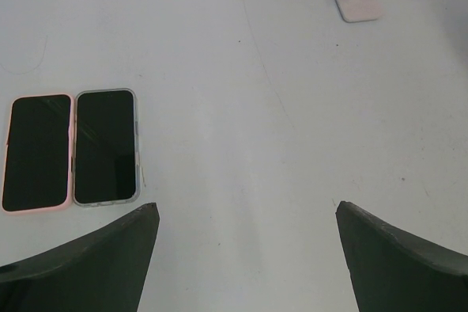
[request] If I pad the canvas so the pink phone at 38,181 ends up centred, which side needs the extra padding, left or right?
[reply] left
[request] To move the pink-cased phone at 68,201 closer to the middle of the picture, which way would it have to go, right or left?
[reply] right
